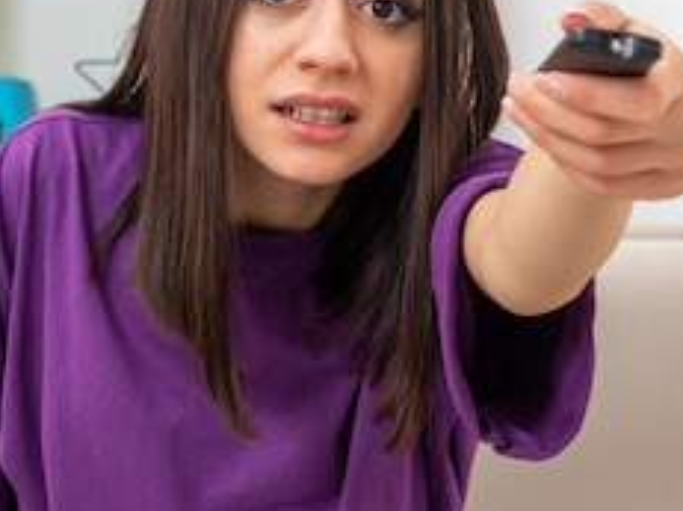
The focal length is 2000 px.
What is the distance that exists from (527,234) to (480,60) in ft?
0.71

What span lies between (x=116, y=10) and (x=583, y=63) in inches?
94.4

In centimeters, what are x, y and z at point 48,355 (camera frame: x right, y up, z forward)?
(-19, -6, 130)

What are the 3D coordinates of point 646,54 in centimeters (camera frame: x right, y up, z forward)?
(15, 10, 95)

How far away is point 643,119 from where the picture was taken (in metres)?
0.97

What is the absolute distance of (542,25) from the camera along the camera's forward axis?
3.17 meters

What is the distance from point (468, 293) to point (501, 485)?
0.50 meters

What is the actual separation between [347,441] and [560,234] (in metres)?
0.27

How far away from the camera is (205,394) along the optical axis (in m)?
1.29

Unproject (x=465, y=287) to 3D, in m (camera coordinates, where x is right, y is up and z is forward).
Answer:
(0.07, -0.02, 1.20)

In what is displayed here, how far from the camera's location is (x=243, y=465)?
1.29m

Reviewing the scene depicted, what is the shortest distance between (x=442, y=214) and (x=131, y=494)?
271mm

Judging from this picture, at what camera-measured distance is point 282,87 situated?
1251mm

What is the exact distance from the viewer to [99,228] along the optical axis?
1332mm

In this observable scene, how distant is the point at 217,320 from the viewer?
4.19ft

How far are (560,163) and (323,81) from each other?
0.88 ft

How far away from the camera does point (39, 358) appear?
131cm

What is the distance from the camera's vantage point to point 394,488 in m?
1.32
